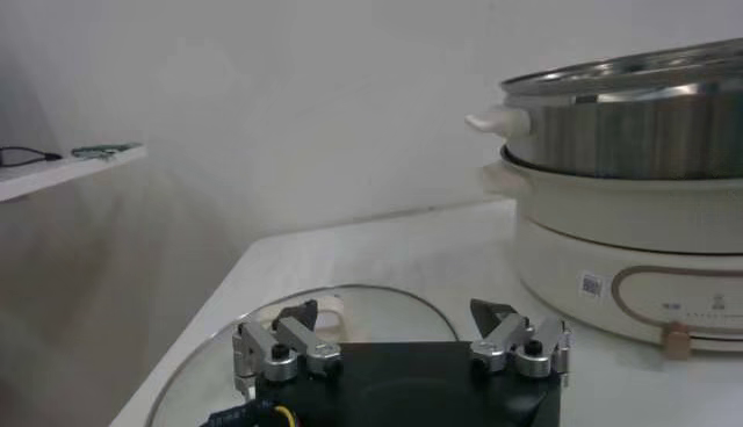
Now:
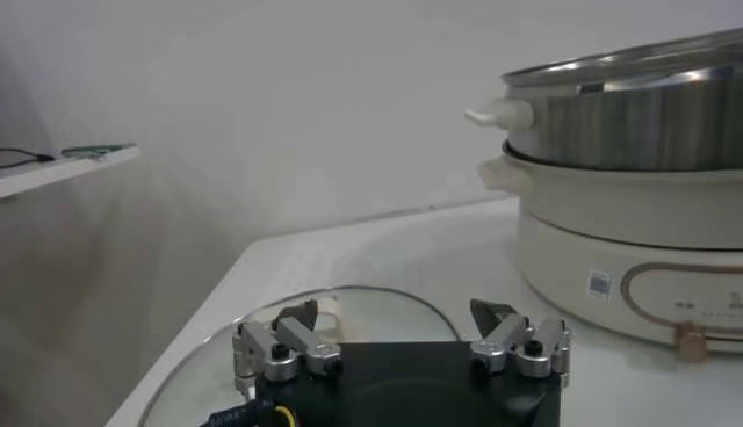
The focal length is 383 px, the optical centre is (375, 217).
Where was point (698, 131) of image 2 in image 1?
[685, 142]
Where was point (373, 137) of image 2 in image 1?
[374, 139]
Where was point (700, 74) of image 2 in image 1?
[689, 89]
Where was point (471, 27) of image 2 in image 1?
[472, 32]
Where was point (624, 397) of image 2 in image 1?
[613, 393]
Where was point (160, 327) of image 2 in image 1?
[162, 324]
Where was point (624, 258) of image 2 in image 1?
[614, 261]
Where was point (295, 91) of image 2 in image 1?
[298, 93]
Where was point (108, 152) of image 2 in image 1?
[116, 152]
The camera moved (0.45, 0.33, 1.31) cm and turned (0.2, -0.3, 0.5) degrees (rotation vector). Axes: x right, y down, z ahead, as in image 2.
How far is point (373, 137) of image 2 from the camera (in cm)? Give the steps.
Match in image 1: (374, 139)
Lens distortion: small
With the camera's turn undone = (374, 139) rotated by (-0.2, 0.3, -0.5) degrees = (375, 140)
Parallax in y = 140 − 137 = 3 px, too small to triangulate
Estimated depth ≈ 66.5 cm
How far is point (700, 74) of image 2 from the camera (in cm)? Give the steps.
Match in image 1: (689, 89)
Lens distortion: small
With the camera's turn undone = (689, 89) rotated by (-0.2, 0.3, -0.5) degrees = (691, 87)
Parallax in y = 87 − 74 = 13 px
Pixels from centre = 87 − 217 = -130 px
Depth = (focal length × move down − pixels from centre × move ahead) ÷ parallax = (383 × 0.33 − (-130) × 1.31) ÷ 13 = (126.39 − (-170.3)) ÷ 13 = 296.69 ÷ 13 = 22.8 cm
